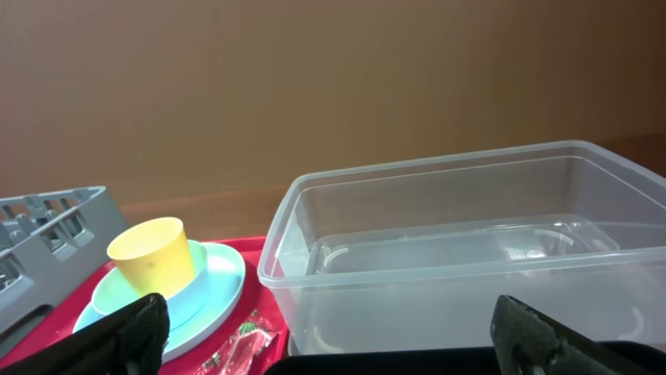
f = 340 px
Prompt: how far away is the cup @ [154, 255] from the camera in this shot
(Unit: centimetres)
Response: 33 cm

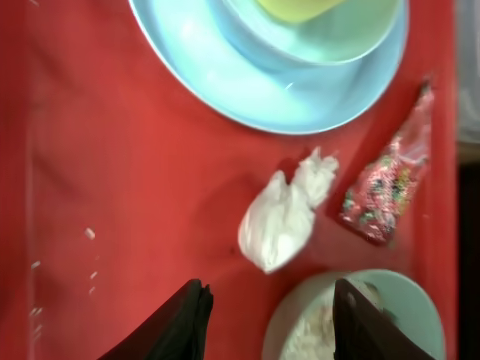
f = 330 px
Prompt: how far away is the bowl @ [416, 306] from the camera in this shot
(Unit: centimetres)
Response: 20 cm

